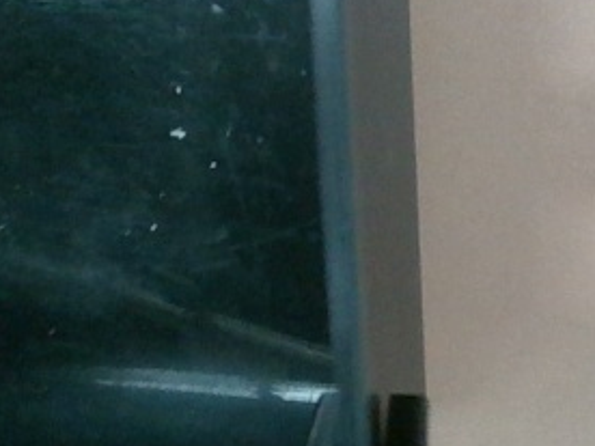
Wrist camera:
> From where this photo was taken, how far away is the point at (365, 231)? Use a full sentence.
From the viewpoint of this photo, the point at (365, 231) is 13.2 cm away.
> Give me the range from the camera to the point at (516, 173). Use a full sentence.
In camera coordinates, the point at (516, 173) has a depth of 23.0 cm.
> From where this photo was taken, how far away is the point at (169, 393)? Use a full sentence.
The estimated depth of the point at (169, 393) from the camera is 26.7 cm.
